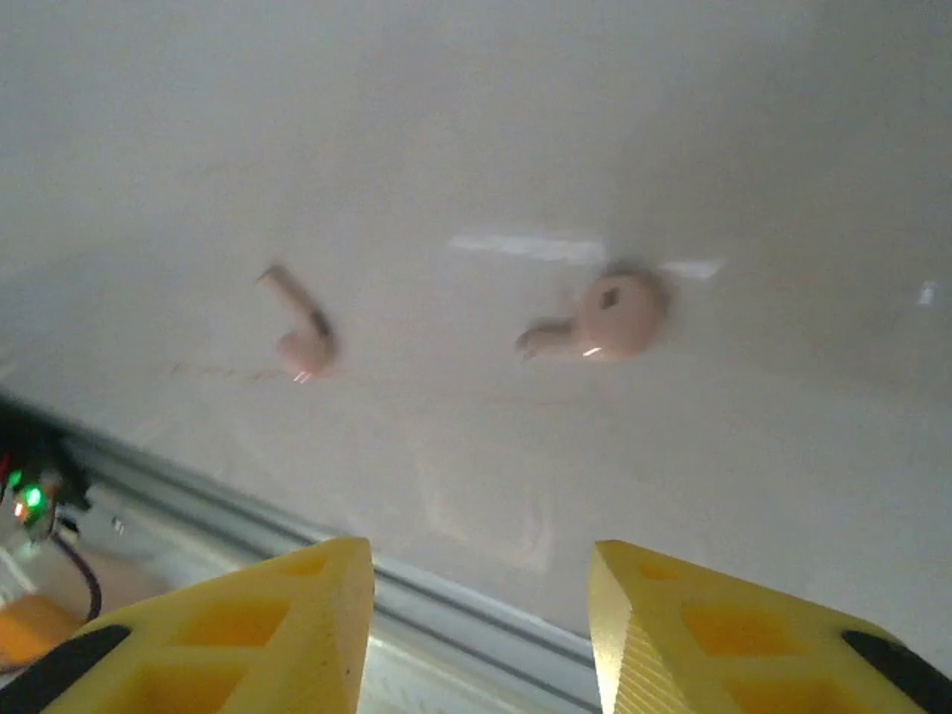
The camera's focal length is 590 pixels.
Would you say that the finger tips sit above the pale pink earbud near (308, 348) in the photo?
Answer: no
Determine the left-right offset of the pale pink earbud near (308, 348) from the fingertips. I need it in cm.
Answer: left by 4.8
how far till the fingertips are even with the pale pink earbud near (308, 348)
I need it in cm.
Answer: 7.8
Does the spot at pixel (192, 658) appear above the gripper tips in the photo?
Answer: no
